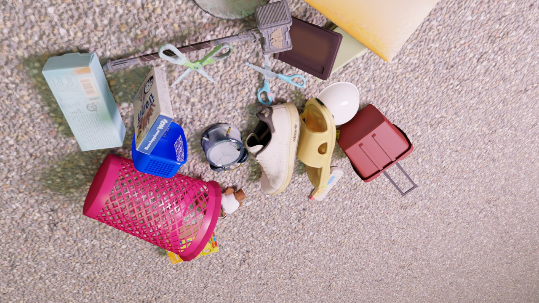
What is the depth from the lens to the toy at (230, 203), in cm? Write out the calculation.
Opposite edges: (225, 187), (225, 217)
Physical size across the view ≈ 7.2 cm
Apparent size = 217 − 187 = 30 px
Focal length ≈ 390 px
Distance = focal length × physical size / apparent size = 390 × 7.2 / 30 = 93.6 cm
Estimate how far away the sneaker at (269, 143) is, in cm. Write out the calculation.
Opposite edges: (283, 103), (268, 194)
Physical size across the view ≈ 20.2 cm
Apparent size = √((283 − 268)² + (194 − 103)²) = 92 px
Distance = focal length × physical size / apparent size = 390 × 20.2 / 92 = 85.6 cm
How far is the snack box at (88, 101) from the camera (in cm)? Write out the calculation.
Opposite edges: (65, 53), (103, 149)
Physical size across the view ≈ 17.7 cm
Apparent size = √((103 − 65)² + (149 − 53)²) = 103 px
Distance = focal length × physical size / apparent size = 390 × 17.7 / 103 = 67.0 cm
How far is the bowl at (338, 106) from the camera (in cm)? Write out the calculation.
Opposite edges: (328, 85), (351, 118)
Physical size across the view ≈ 8.9 cm
Apparent size = √((351 − 328)² + (118 − 85)²) = 40 px
Distance = focal length × physical size / apparent size = 390 × 8.9 / 40 = 86.8 cm
